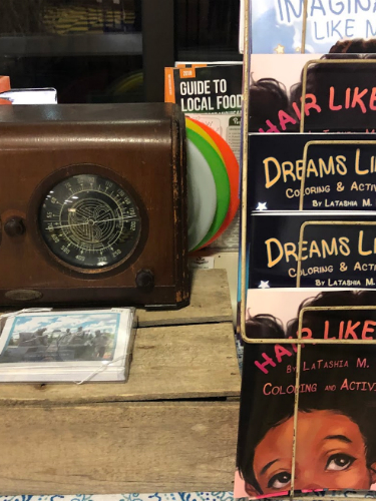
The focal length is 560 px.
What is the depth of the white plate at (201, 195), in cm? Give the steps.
Edge pixels: (189, 140), (191, 251)
Actual span ≈ 18.0 cm
Apparent span = √((191 − 189)² + (251 − 140)²) = 111 px
Distance = focal length × actual span ÷ apparent span = 560 × 18.0 ÷ 111 = 90.8 cm
